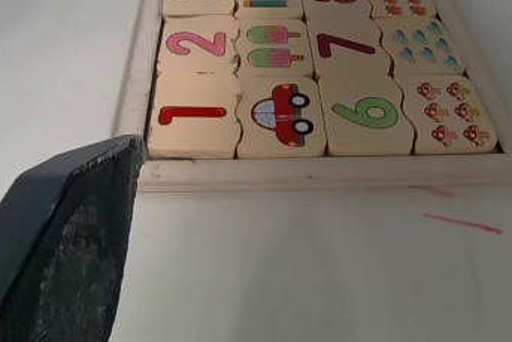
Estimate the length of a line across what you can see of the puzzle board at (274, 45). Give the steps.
True size ≈ 12.9 cm
Edge pixels: (133, 49), (469, 41)
Size in pixels = √((469 − 133)² + (49 − 41)²) = 336 px
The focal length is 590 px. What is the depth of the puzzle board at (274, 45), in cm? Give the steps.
Distance = focal length × true size ÷ size in pixels = 590 × 12.9 ÷ 336 = 22.7 cm
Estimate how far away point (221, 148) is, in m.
0.179
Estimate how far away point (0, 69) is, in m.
0.207
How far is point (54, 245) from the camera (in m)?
0.066
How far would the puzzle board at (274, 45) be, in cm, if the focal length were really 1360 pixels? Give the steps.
Distance = focal length × true size ÷ size in pixels = 1360 × 12.9 ÷ 336 = 52.2 cm
